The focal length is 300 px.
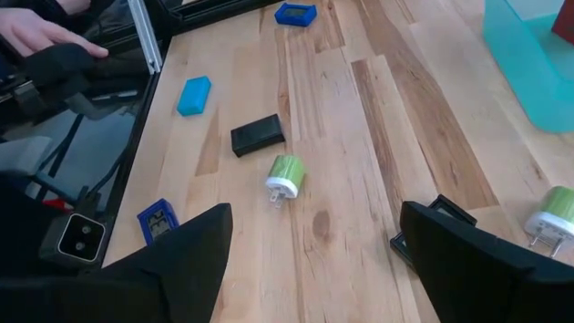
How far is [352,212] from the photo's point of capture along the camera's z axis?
0.28m

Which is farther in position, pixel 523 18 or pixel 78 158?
pixel 78 158

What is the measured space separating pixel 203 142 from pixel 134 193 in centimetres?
10.8

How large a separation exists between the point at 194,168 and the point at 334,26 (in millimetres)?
296

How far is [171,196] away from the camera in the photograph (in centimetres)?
35.7

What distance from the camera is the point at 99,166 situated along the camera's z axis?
1781 millimetres

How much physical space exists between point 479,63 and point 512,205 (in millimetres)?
179

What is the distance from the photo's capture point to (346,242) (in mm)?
265

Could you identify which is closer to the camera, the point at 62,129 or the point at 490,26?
the point at 490,26

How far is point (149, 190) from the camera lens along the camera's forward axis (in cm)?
37.3

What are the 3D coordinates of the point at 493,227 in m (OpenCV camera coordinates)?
(0.169, 0.054, 0.235)

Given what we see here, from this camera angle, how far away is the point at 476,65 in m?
0.33

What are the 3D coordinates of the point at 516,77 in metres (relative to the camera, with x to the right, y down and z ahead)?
(0.229, -0.084, 0.286)

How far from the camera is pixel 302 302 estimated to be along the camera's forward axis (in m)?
0.25

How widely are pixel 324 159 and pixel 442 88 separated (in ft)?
0.51

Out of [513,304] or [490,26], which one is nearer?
[513,304]

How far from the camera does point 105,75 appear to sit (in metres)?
1.18

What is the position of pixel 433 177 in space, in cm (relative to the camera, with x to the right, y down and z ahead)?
(13.8, 1.5, 27.4)

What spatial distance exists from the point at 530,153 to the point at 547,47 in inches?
5.92

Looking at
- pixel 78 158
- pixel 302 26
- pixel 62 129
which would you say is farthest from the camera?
pixel 62 129

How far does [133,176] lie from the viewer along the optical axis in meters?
0.40

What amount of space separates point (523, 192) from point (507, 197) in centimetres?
1.3

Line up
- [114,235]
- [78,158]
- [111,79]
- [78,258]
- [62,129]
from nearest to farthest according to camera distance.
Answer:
[78,258] → [114,235] → [111,79] → [78,158] → [62,129]
